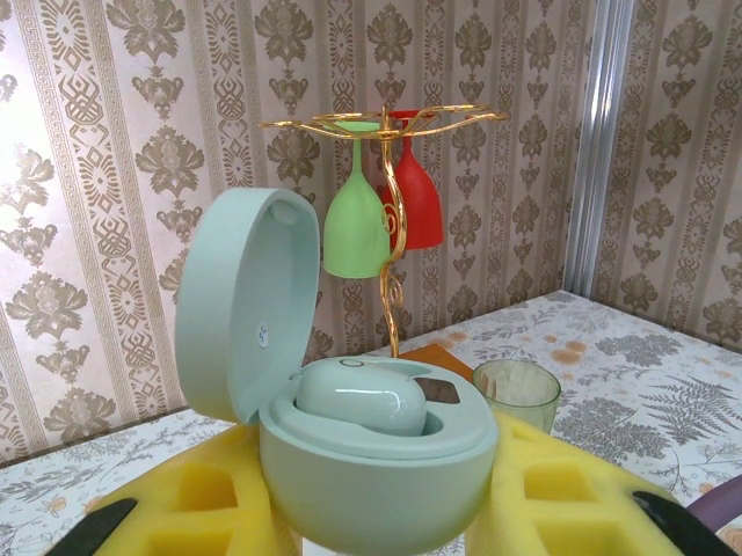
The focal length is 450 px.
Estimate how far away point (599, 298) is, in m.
0.89
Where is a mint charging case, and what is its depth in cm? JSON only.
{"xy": [364, 491], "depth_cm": 5.8}
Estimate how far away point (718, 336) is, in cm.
71.5
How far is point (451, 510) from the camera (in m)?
0.06
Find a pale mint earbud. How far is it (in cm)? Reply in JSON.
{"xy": [362, 393], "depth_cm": 6.7}
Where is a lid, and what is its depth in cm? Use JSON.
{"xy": [269, 271], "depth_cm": 8.7}
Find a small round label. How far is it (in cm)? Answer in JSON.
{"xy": [261, 329], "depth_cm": 8.5}
